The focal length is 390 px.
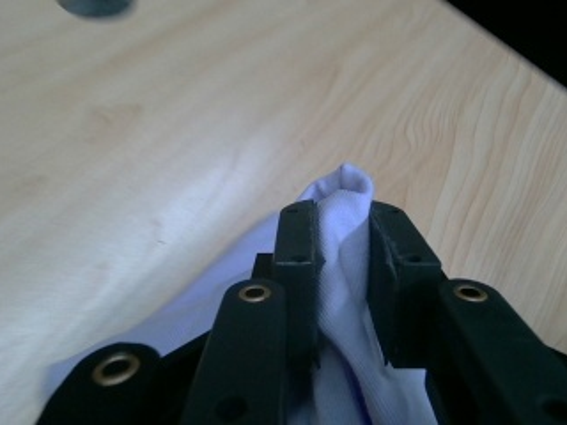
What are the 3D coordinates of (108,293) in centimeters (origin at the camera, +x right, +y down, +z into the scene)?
(-8.2, 3.8, 18.5)

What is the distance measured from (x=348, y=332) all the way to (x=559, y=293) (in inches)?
8.89

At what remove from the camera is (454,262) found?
23.5 centimetres

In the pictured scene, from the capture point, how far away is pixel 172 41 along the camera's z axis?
262 mm

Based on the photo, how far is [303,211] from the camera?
0.357 ft

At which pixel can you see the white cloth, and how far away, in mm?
[342,257], 103 mm

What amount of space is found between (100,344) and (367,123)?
210 millimetres

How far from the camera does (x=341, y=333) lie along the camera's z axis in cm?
9.2

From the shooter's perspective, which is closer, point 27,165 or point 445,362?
point 445,362

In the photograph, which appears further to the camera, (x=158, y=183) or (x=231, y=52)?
(x=231, y=52)

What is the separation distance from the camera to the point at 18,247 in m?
0.186

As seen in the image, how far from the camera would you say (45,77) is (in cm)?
22.9

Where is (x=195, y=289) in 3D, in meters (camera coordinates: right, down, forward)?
(-0.043, 0.038, 0.194)

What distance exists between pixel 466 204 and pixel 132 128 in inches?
8.68

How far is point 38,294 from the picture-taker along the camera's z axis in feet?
0.586

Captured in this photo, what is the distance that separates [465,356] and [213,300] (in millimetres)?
146

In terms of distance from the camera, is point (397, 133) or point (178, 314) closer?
point (178, 314)

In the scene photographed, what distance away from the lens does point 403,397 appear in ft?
0.273
